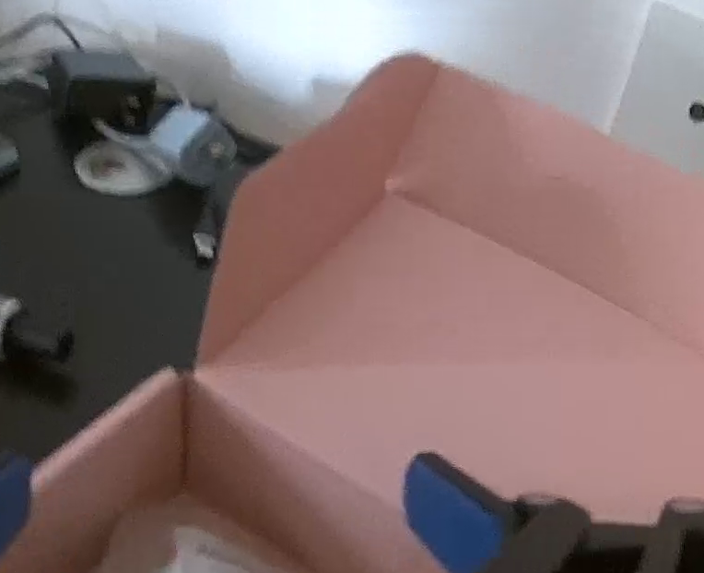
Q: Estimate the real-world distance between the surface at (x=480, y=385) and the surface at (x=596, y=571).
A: 11.7 centimeters.
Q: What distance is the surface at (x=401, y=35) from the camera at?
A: 38.5 centimeters.
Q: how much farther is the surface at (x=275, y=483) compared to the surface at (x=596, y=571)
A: 10.8 centimeters.
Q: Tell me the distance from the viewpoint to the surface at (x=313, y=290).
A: 22.0 centimeters.
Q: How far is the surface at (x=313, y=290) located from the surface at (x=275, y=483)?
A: 6.3 centimeters.
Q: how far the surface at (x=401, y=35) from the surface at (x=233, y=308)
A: 25.4 centimeters.
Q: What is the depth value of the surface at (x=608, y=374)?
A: 21.0 centimeters.
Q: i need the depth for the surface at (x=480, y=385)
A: 20.2 centimeters.
